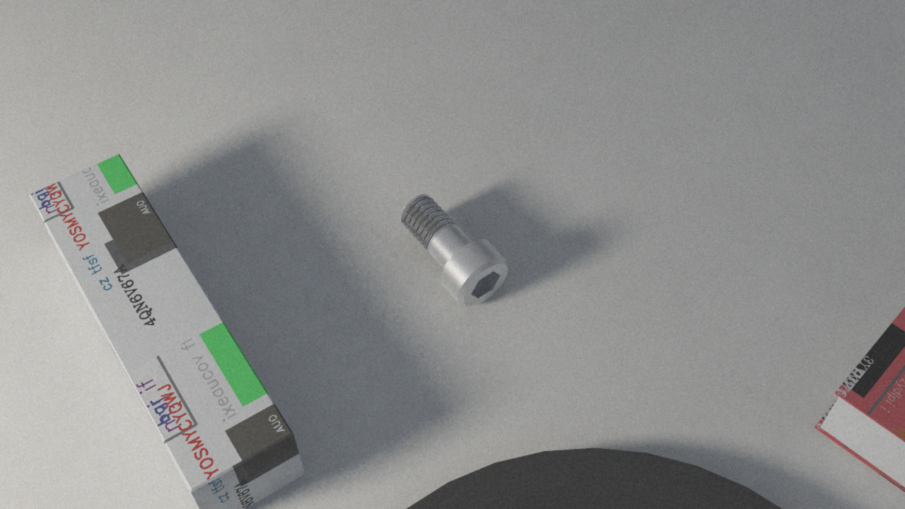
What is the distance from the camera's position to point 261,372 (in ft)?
1.71

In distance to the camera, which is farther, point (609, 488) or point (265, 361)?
point (265, 361)

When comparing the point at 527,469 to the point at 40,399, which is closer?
the point at 527,469

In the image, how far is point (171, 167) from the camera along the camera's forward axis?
1.940 ft

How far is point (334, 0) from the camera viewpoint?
2.179 feet

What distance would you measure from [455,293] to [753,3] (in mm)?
281

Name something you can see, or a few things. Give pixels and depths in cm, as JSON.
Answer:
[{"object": "box", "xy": [170, 339], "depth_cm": 48.2}]

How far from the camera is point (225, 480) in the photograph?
452mm

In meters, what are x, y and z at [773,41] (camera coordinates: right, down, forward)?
(0.187, -0.124, 0.642)

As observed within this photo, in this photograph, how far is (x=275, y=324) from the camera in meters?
0.54

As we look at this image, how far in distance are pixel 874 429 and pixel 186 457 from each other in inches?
11.43

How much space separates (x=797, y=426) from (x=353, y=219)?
0.24 m

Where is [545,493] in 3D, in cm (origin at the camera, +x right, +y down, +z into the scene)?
(4.0, 10.2, 47.2)

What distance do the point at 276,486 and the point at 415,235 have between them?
5.60 inches

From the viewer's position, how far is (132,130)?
1.990ft

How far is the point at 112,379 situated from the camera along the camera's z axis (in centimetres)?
51.8

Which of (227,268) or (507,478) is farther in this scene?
(227,268)

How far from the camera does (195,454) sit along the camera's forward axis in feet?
1.48
